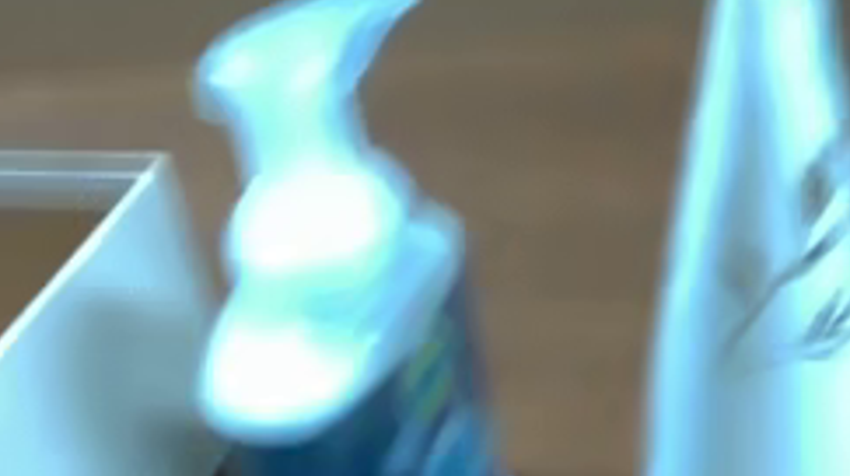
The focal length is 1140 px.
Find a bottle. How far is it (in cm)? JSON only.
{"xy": [341, 379], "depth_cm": 24.3}
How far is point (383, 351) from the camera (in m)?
0.247
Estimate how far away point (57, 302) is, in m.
0.286
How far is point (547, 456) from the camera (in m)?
0.347
